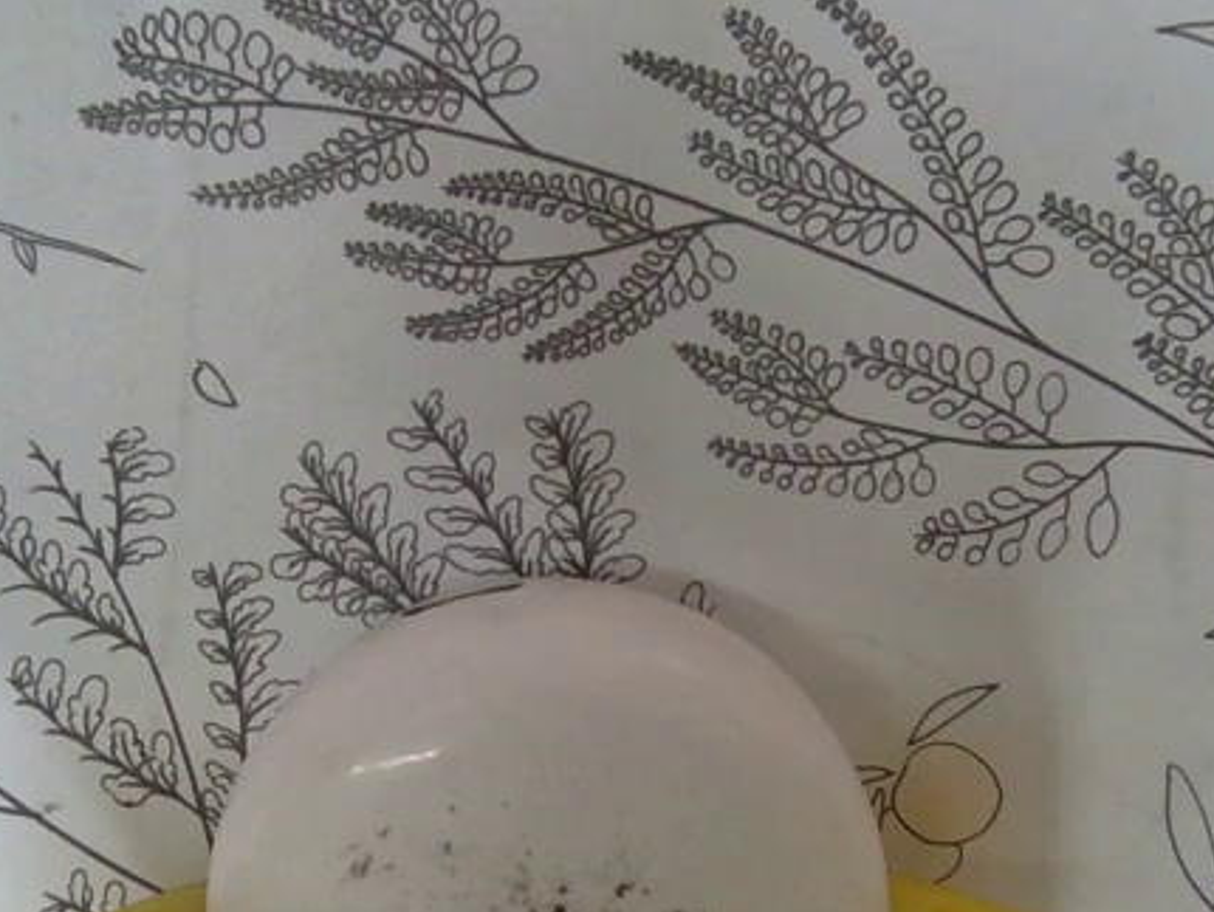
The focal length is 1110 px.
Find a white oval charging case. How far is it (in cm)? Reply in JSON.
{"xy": [549, 885], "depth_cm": 6.9}
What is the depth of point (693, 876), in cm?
7.0
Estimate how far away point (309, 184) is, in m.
0.084
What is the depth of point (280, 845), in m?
0.072
